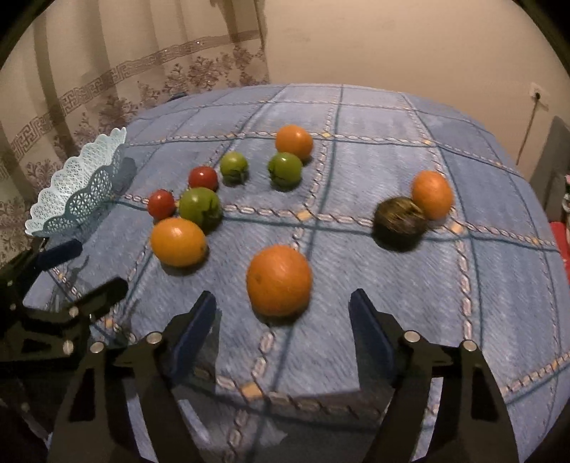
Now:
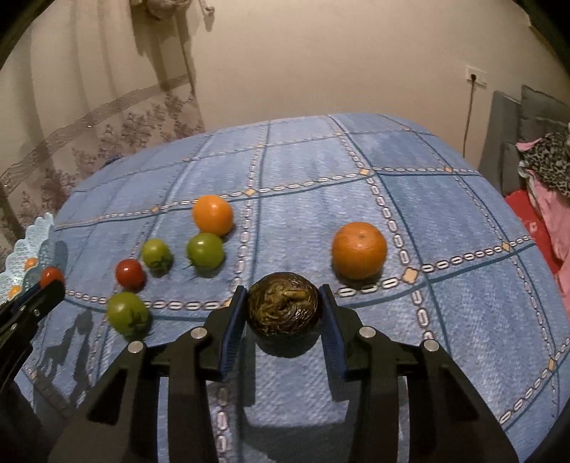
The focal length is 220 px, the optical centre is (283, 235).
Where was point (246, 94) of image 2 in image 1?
[316, 58]
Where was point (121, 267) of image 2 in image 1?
[196, 172]
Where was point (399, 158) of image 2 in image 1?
[457, 141]
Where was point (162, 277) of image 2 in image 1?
[236, 187]
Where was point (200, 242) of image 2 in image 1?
[284, 159]
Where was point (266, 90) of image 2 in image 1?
[336, 58]
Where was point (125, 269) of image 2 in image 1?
[201, 174]
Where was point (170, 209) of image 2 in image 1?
[246, 137]
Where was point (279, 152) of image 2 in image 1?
[353, 110]
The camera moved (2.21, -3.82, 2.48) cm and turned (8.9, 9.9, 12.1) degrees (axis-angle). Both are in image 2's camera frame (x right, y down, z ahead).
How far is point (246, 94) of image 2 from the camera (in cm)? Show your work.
In image 1: (316, 58)
Lens distortion: too large to triangulate
Depth by eye ≈ 89.4 cm
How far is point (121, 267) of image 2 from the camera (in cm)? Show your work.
In image 1: (196, 172)
Lens distortion: too large to triangulate
Depth by eye ≈ 15.1 cm
